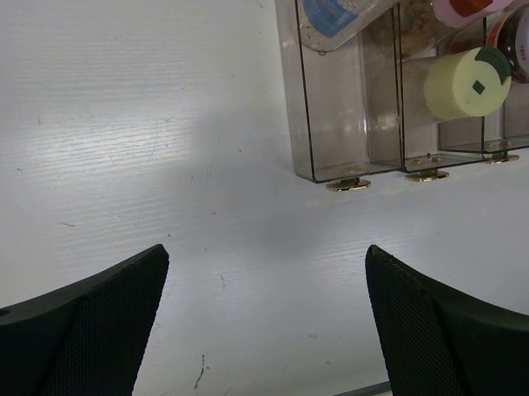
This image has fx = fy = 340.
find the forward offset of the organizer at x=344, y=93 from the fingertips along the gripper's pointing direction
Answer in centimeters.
approx. 21.4 cm
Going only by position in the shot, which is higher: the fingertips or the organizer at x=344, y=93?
the organizer at x=344, y=93
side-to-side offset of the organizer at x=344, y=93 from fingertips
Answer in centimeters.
6.8 cm to the right
